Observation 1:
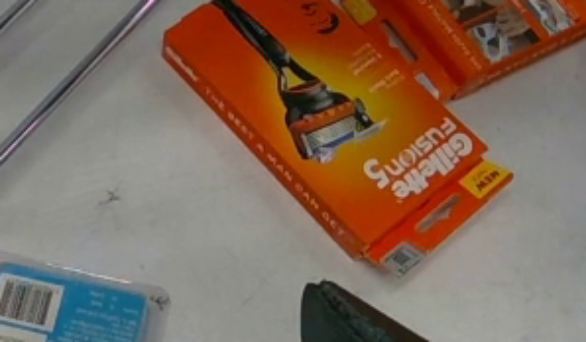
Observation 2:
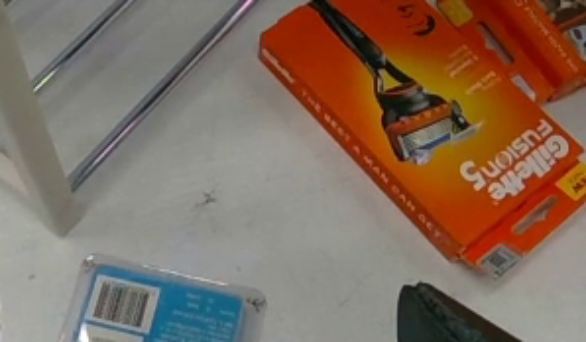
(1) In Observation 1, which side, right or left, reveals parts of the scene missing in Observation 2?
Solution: Right.
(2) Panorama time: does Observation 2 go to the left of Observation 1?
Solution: Yes.
